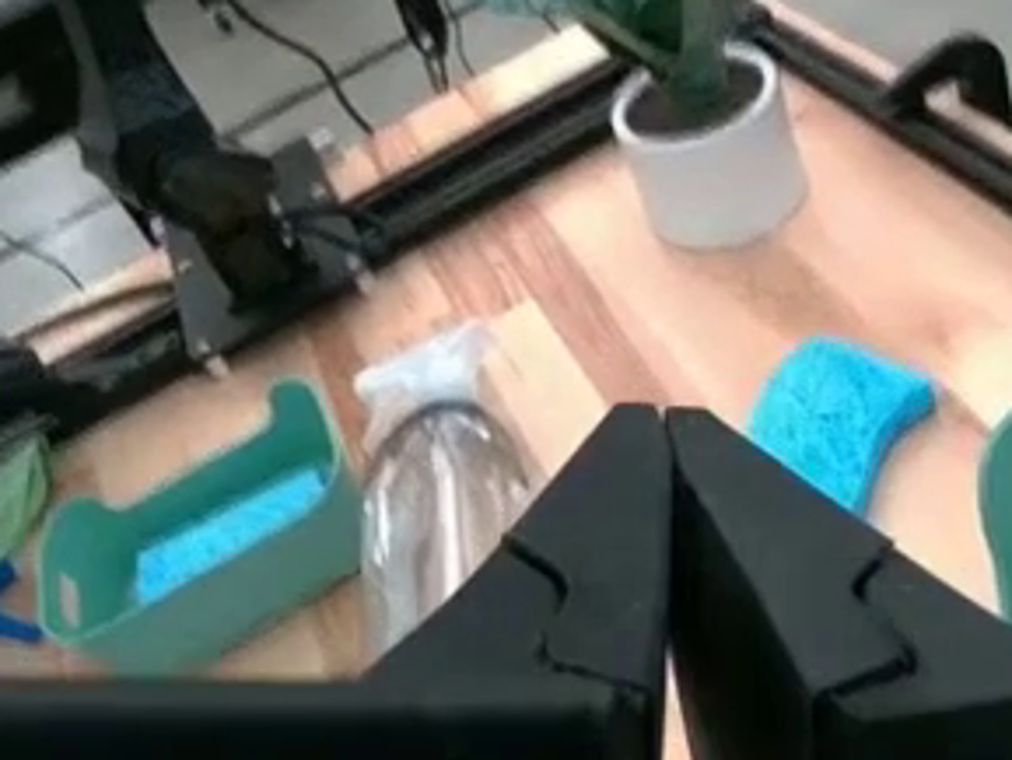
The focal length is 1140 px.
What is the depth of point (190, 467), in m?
0.67
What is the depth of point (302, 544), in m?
0.52
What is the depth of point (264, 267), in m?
0.72
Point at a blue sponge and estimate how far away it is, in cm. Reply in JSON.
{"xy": [842, 397], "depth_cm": 51.0}
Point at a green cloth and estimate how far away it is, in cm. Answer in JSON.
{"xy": [1, 502], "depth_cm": 68.0}
